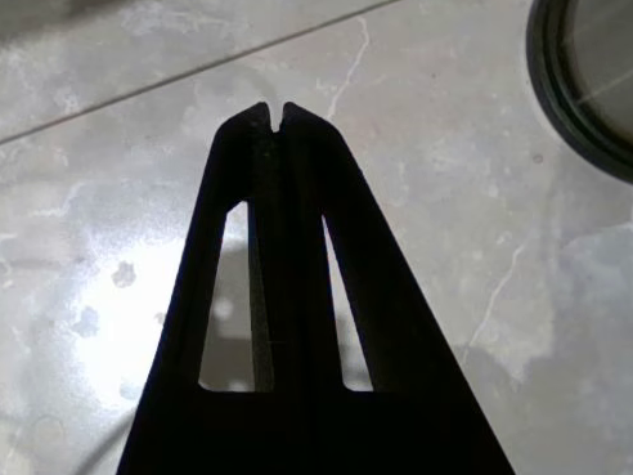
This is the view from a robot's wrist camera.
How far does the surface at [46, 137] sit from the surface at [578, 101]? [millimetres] approx 427 millimetres
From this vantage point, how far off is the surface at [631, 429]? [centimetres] 69.7 centimetres or so.
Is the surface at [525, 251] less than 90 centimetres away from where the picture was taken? yes
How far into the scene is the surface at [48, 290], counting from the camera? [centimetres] Estimated at 63.9 centimetres.
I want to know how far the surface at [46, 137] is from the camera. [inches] 25.7 inches from the camera.
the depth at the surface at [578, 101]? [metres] The camera is 0.698 metres from the surface at [578, 101].
